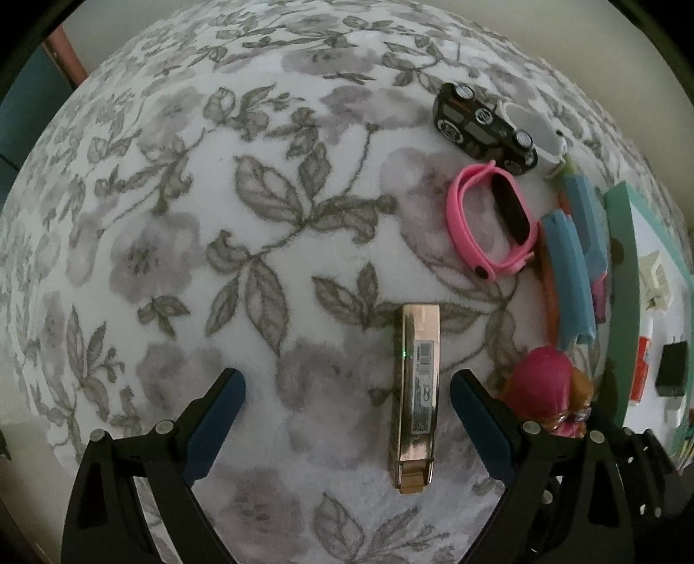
Operator: Okay, how far behind the point at x=259, y=328 does the point at x=263, y=116 sit?
Robot: roughly 2.0cm
Operator: I'm trying to tell which is farther from the camera, the point at x=450, y=245 or the point at x=409, y=361.
Robot: the point at x=450, y=245
Operator: How much distance lies between the point at x=542, y=233 and the point at x=263, y=116, point to point?
Robot: roughly 17.6cm
Operator: Where along the depth axis is the point at x=542, y=233, counting from the camera?
Robot: roughly 10.7cm
Operator: Report the depth value at the point at x=433, y=380.
Robot: roughly 9.5cm
Operator: How far does the point at x=450, y=245 sit from the point at x=259, y=328?
Robot: roughly 10.0cm
Operator: depth of the point at x=239, y=332
Robot: roughly 11.4cm
